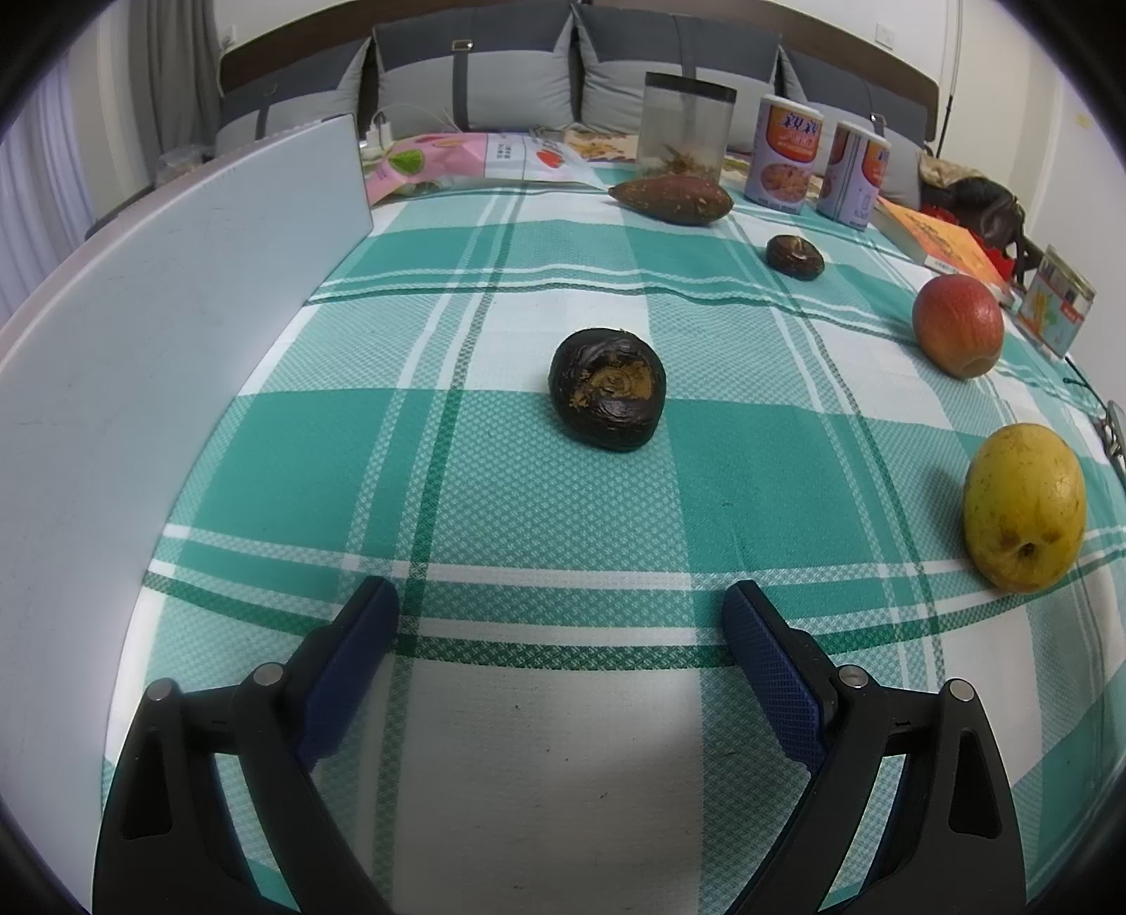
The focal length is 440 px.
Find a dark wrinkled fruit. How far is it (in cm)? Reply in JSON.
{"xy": [607, 400], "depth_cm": 13.5}
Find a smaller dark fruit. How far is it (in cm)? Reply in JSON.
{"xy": [794, 255], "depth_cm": 22.8}
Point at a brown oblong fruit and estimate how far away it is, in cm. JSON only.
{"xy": [673, 199], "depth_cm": 26.2}
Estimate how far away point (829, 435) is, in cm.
15.2
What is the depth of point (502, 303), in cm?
20.2
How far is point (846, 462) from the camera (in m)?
0.143
